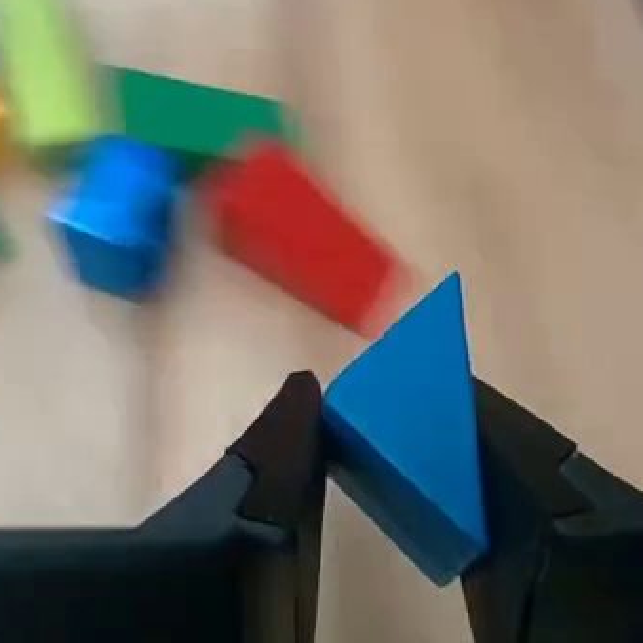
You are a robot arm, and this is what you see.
To push the small blue square block near x=111, y=215 aside, should the gripper travel along the left or right part of the frame?

left

For someone behind the camera facing the same way, is the small blue square block near x=111, y=215 on their left-hand side?

yes

